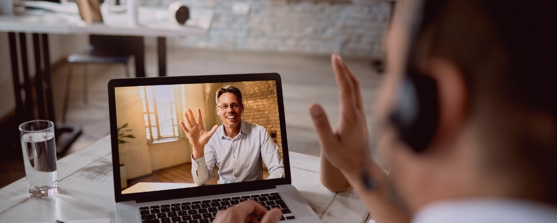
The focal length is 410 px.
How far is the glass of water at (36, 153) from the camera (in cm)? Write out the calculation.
Endpoints: (36, 120), (43, 197)
True size ≈ 17.7 cm
Size in the image = sqrt((43 - 36)^2 + (197 - 120)^2) = 77 px
Depth = focal length * true size / size in the image = 410 * 17.7 / 77 = 94.2 cm
